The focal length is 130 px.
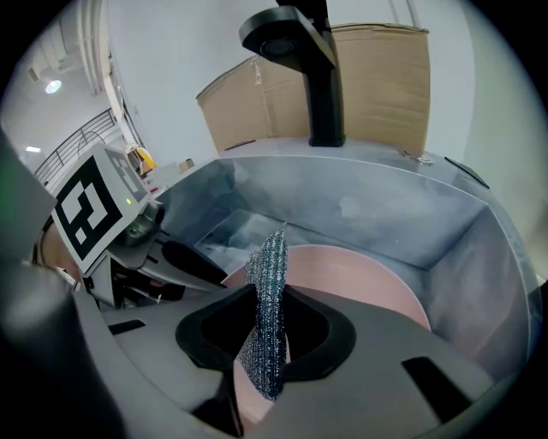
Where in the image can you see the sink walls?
(462, 249)

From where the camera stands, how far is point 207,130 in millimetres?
388

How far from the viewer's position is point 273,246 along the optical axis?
107 mm

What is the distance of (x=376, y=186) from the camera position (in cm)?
10.5

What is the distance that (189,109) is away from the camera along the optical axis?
1.217 feet

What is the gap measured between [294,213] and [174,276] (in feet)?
0.582

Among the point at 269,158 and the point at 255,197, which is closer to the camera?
the point at 269,158

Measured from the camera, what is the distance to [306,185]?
0.159 m

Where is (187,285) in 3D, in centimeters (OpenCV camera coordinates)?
(-7.5, 5.9, 9.4)

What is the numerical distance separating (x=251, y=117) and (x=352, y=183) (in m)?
0.290

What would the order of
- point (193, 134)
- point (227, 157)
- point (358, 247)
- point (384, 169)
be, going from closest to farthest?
1. point (384, 169)
2. point (358, 247)
3. point (227, 157)
4. point (193, 134)

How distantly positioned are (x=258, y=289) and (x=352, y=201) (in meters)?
0.132

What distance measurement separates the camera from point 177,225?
20.1 centimetres

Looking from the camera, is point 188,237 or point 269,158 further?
point 188,237

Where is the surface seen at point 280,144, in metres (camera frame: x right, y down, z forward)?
(0.012, -0.126, 0.203)

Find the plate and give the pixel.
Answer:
(367,275)

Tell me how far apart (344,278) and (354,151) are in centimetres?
15.3

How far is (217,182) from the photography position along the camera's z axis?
24.9cm

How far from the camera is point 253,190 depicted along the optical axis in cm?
23.1
